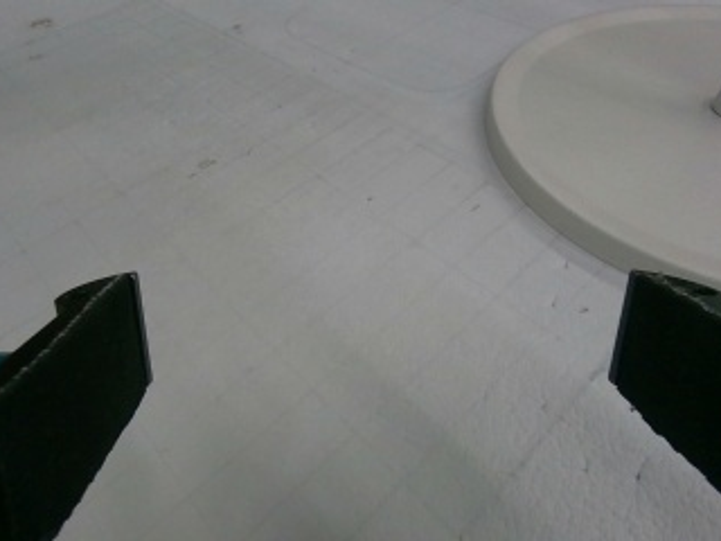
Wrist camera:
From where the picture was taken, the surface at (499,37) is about 30 centimetres away.
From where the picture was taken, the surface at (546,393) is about 15 centimetres away.
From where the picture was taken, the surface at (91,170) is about 23 centimetres away.
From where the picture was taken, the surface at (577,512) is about 13 centimetres away.
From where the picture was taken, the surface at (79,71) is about 30 centimetres away.
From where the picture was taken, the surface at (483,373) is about 16 centimetres away.
